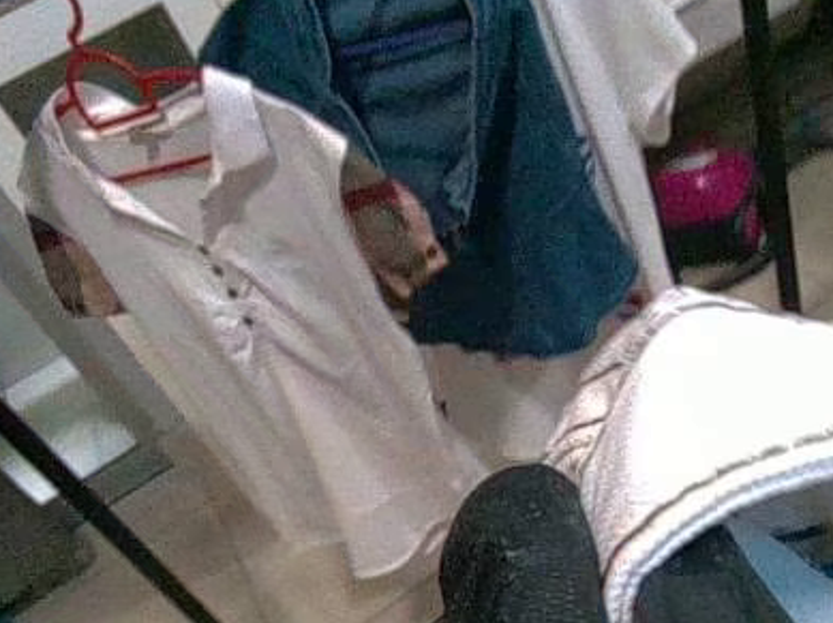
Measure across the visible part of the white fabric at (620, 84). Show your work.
Actual size ~ 12.2 cm
Edge pixels: (573, 109), (695, 47)
Size in pixels = sqrt((695 - 573)**2 + (109 - 47)**2) = 137 px
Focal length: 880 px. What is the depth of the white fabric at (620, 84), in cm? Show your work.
Distance = focal length * actual size / size in pixels = 880 * 12.2 / 137 = 78.4 cm
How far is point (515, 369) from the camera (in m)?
1.034
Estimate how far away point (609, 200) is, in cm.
84.9
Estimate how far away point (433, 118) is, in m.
0.786
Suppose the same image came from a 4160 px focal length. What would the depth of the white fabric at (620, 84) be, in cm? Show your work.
Distance = focal length * actual size / size in pixels = 4160 * 12.2 / 137 = 370.5 cm
